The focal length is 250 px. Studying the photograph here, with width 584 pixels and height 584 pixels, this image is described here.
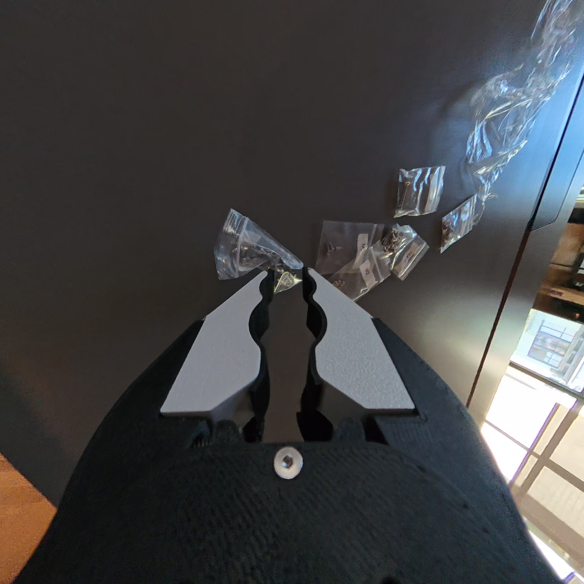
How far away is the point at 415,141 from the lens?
0.634 feet

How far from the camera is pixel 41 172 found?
0.326 ft

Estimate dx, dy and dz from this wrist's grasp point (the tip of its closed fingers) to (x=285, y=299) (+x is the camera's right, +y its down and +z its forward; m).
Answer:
(-0.004, 0.019, 0.032)

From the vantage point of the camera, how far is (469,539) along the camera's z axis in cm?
4.1

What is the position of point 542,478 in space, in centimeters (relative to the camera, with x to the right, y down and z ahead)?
(338.9, 251.8, 331.1)

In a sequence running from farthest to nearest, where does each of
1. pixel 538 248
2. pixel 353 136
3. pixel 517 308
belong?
1. pixel 517 308
2. pixel 538 248
3. pixel 353 136

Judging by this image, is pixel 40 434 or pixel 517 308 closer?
pixel 40 434

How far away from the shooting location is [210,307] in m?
0.157

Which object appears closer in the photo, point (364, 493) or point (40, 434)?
point (364, 493)

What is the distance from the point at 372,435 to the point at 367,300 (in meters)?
0.180

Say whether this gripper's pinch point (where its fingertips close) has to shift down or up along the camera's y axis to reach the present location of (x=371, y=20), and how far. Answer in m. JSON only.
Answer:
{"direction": "up", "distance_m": 0.146}

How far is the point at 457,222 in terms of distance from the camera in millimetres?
260

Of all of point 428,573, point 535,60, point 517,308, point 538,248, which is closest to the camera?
point 428,573

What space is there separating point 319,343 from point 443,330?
326mm

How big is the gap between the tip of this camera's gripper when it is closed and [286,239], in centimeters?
2.7

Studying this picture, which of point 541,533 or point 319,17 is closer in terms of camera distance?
point 319,17

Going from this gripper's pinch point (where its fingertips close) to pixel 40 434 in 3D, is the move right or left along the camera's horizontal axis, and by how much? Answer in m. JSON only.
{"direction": "left", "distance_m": 0.134}

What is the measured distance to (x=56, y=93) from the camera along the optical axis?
94 mm

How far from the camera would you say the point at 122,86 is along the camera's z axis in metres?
0.102

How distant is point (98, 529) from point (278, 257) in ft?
0.390

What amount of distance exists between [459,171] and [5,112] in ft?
1.003

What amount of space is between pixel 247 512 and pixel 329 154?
0.177 m

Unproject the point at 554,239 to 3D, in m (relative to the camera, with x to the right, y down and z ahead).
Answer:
(0.477, -0.095, 0.445)

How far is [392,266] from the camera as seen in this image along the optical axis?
230 mm

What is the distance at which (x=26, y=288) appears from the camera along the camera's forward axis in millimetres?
109

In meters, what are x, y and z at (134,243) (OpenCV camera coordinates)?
(-0.080, -0.024, 0.124)

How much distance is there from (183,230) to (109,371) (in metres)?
0.091
